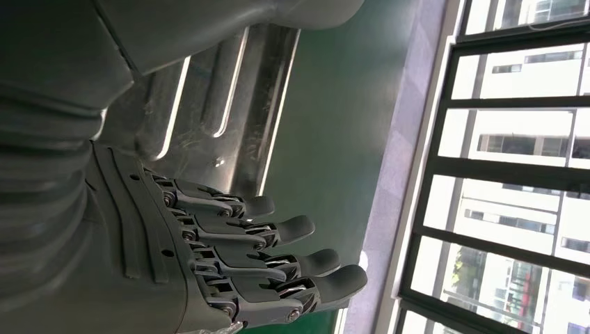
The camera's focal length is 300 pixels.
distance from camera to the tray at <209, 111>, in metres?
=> 0.24
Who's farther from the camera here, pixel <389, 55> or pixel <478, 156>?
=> pixel <478, 156>
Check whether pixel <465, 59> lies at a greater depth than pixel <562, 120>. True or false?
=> true
